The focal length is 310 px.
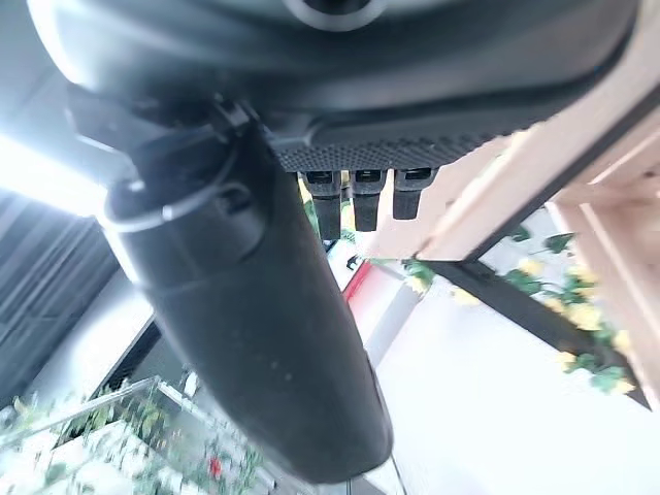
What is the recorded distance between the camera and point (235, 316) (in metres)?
0.067

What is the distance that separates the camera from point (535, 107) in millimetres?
51

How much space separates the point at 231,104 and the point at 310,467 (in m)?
0.089

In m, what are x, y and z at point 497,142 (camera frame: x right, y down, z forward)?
(0.093, -0.064, 0.173)

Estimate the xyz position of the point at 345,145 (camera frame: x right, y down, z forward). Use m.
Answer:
(0.004, -0.023, 0.065)

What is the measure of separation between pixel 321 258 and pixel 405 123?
3.5 centimetres

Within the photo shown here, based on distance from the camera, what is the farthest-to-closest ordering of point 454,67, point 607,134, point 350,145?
point 607,134, point 350,145, point 454,67

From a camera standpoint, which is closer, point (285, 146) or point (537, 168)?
point (285, 146)

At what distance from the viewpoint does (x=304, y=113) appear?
5.3cm

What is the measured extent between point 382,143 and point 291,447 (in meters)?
0.080

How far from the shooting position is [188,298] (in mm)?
61

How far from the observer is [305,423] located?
0.266 ft

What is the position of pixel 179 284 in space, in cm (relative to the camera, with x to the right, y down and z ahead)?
(-2.8, 0.5, 5.8)

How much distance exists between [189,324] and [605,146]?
0.226 m

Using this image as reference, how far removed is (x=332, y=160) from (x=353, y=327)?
0.045m

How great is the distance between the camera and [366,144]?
0.065 meters

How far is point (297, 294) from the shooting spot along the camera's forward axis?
2.83 inches

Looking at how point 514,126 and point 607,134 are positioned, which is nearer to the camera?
point 514,126

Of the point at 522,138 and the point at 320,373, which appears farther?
the point at 522,138

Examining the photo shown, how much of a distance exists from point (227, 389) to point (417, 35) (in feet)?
0.247

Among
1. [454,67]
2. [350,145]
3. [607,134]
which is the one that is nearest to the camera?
[454,67]

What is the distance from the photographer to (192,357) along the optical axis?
6.8 cm

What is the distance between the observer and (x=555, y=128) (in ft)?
0.536
